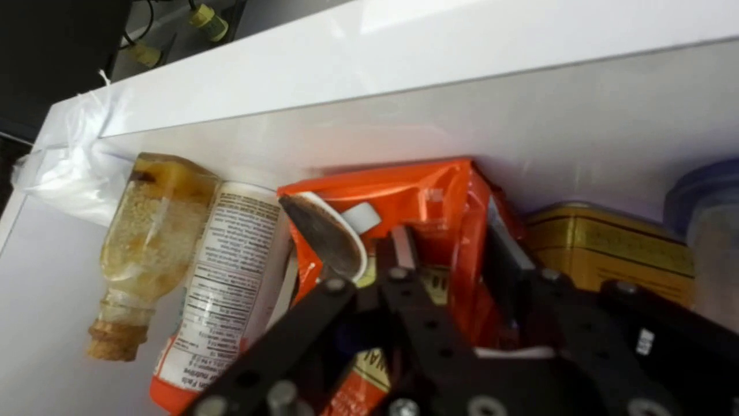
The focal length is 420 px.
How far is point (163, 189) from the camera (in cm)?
24.6
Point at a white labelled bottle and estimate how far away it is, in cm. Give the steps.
Location: (231, 266)
Endpoints: (195, 392), (267, 189)
Size in pixels = sqrt((267 - 195)^2 + (392 - 189)^2) = 215 px
True size: about 12.6 cm
Distance = focal length * true size / size in pixels = 420 * 12.6 / 215 = 24.6 cm
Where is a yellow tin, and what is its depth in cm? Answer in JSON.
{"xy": [611, 248], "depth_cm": 16.7}
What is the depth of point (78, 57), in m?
0.372
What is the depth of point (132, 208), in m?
0.245
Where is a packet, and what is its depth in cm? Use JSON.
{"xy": [381, 187], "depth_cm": 16.9}
